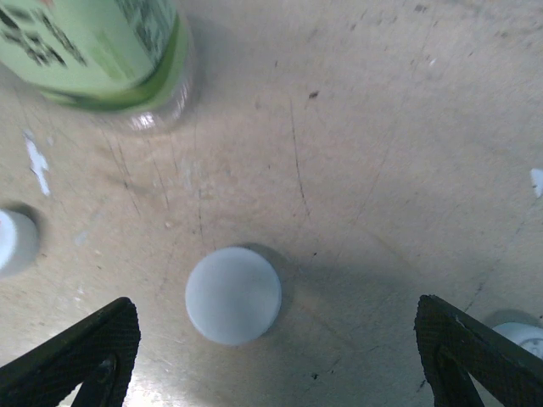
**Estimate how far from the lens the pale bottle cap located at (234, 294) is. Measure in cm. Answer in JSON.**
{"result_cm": 14}

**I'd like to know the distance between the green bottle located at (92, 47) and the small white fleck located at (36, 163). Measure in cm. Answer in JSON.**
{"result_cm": 9}

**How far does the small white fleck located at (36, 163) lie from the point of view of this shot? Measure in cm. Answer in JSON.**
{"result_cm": 17}

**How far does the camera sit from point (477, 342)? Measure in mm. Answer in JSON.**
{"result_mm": 67}

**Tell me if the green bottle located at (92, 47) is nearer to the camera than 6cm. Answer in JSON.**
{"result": false}

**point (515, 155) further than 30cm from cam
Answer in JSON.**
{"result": false}

